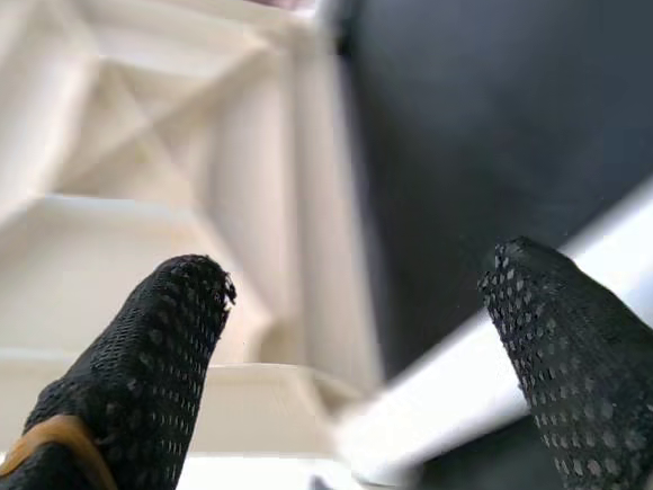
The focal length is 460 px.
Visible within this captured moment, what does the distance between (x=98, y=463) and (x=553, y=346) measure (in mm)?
69

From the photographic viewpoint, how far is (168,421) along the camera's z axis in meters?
0.067

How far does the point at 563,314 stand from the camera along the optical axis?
7.4cm

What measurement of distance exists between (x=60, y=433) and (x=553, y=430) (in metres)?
0.075

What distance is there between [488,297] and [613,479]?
0.148ft

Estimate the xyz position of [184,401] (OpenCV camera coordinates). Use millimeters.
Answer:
(-23, 26, 74)

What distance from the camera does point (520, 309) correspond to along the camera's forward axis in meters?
0.087

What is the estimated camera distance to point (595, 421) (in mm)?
65

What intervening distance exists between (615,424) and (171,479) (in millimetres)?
63

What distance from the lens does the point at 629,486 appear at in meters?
0.060

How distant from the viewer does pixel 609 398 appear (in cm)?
6.2

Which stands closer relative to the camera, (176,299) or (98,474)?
(98,474)

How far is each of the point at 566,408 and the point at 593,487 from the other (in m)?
0.011

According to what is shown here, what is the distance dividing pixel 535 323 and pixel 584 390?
16mm

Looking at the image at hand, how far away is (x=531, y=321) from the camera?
0.270ft

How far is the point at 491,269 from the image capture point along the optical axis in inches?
3.97

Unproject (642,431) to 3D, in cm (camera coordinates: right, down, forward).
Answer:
(3.9, 2.3, 5.8)

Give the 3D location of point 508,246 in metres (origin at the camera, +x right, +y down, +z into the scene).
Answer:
(0.038, 0.000, 0.097)

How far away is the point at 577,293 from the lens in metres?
0.075
